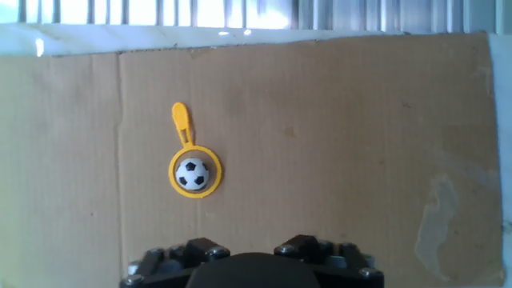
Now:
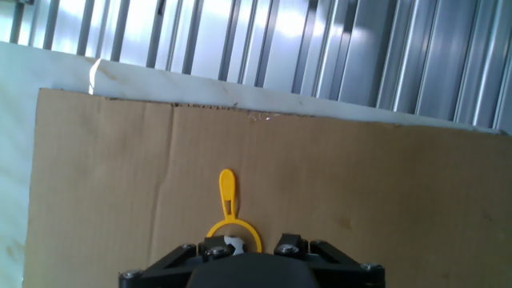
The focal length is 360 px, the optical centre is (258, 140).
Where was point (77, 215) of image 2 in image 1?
[43, 170]
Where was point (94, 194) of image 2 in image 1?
[56, 147]
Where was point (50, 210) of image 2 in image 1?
[15, 170]
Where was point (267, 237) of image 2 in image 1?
[224, 157]
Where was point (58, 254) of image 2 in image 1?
[30, 210]
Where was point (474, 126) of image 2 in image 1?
[383, 31]
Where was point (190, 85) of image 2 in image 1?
[130, 33]
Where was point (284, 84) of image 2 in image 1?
[216, 20]
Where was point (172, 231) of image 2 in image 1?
[136, 168]
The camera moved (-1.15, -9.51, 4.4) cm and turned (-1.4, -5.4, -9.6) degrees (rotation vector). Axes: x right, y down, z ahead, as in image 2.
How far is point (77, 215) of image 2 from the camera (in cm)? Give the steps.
Match in image 1: (43, 170)
Lens distortion: small
Without the rotation = (43, 170) rotated by (1.4, 5.4, 9.6) degrees = (86, 128)
Shift in y = 128 − 215 = -87 px
Pixels from centre = 128 − 140 = -12 px
Depth = (focal length × move down − pixels from centre × move ahead) / shift = (360 × (-9.51) − (-12) × 4.4) / (-87) = (-3423.6 − (-52.8)) / (-87) = -3370.8 / (-87) = 38.7 cm
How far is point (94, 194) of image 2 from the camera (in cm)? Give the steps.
Match in image 1: (56, 147)
Lens distortion: small
Without the rotation = (56, 147) rotated by (1.4, 5.4, 9.6) degrees = (100, 109)
Shift in y = 109 − 194 = -85 px
Pixels from centre = 109 − 140 = -31 px
Depth = (focal length × move down − pixels from centre × move ahead) / shift = (360 × (-9.51) − (-31) × 4.4) / (-85) = (-3423.6 − (-136.4)) / (-85) = -3287.2 / (-85) = 38.7 cm
